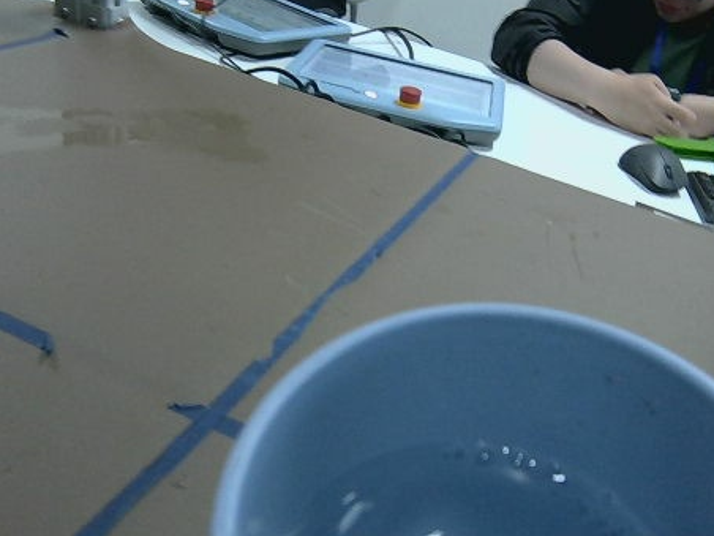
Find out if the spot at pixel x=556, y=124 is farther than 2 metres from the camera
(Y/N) N
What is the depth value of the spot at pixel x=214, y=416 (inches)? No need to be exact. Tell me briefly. The distance from the camera to the spot at pixel x=214, y=416 is 13 inches.
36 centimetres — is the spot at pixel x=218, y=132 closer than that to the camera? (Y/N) N
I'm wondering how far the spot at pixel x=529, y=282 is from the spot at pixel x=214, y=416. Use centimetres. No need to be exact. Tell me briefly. The distance from the spot at pixel x=214, y=416 to the spot at pixel x=529, y=282 is 23 centimetres.
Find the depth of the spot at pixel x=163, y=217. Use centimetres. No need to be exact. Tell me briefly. The z-distance from the camera to the spot at pixel x=163, y=217 is 46 centimetres.
